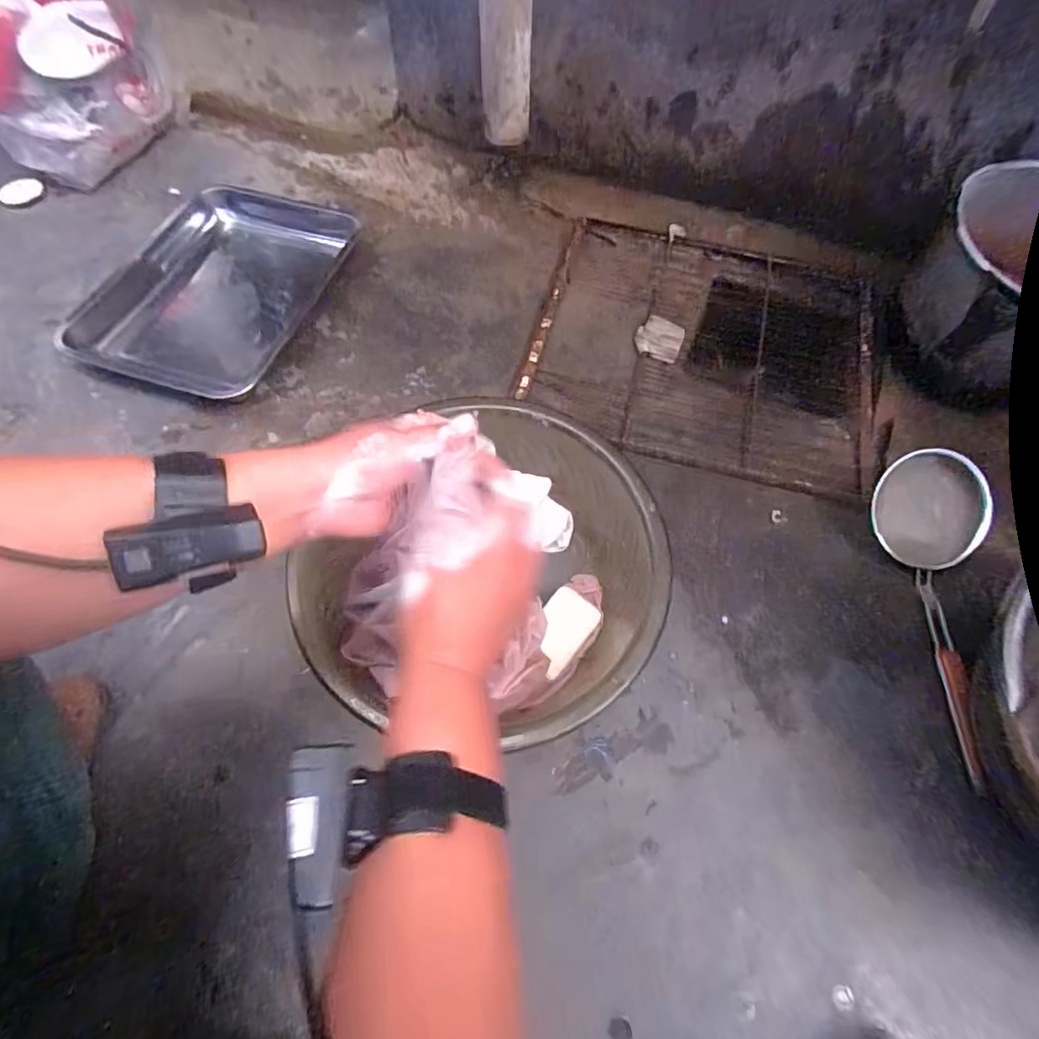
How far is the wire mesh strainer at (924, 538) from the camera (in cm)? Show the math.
Endpoints: (982, 471), (975, 792)
Real span ≈ 33.9 cm
Apparent span = √((982 − 975)² + (792 − 471)²) = 321 px
Focal length ≈ 530 px
Distance from the camera = focal length × real span / apparent span = 530 × 33.9 / 321 = 56.0 cm
